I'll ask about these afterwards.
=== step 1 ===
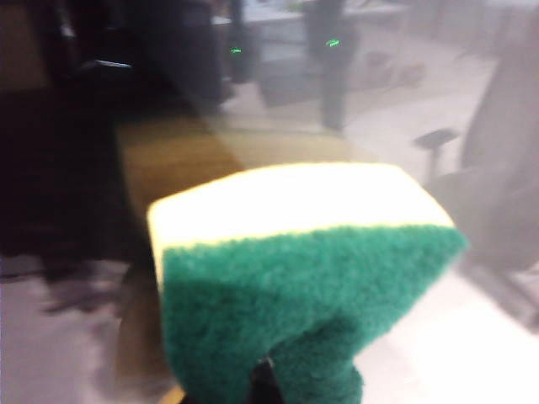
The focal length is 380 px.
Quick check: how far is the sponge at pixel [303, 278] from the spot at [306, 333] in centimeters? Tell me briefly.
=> Just about 1.8 centimeters.
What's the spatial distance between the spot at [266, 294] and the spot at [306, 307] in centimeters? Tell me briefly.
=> Roughly 1.2 centimeters in a straight line.
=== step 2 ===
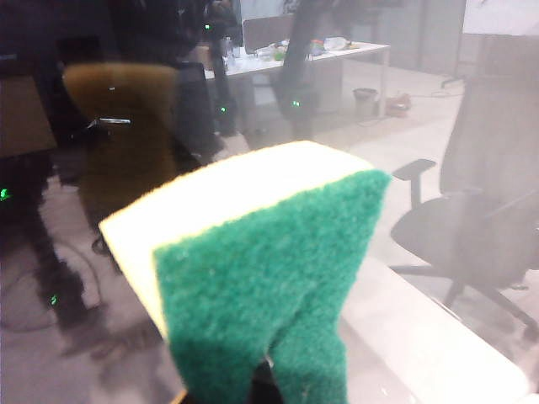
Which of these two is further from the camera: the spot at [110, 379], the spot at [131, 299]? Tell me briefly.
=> Probably the spot at [131, 299].
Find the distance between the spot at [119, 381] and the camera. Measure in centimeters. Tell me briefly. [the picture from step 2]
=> Maybe 74.7 centimeters.
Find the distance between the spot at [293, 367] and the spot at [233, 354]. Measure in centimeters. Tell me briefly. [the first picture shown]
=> Roughly 2.4 centimeters in a straight line.
